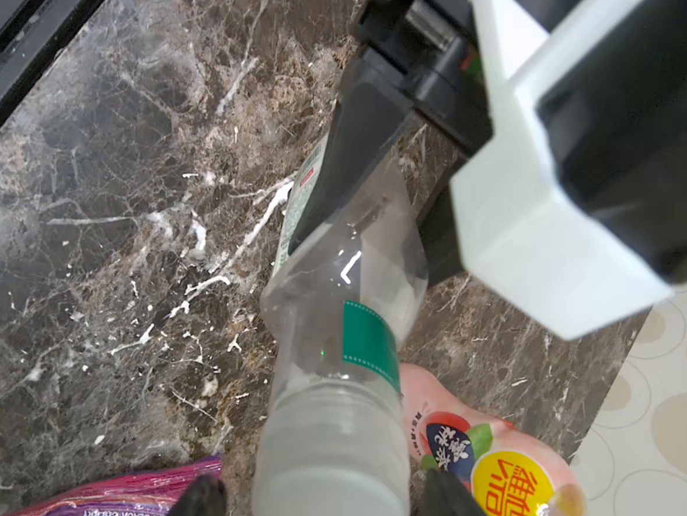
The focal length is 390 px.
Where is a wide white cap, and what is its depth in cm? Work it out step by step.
Location: (332, 455)
Opposite edges: (256, 469), (409, 473)
Apparent size = sqrt((409 - 256)**2 + (473 - 469)**2) = 153 px
Real size ~ 3.8 cm
Distance from the camera = focal length * real size / apparent size = 390 * 3.8 / 153 = 9.7 cm
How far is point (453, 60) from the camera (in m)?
0.119
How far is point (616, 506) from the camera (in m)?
0.532
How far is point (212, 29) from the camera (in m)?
0.260
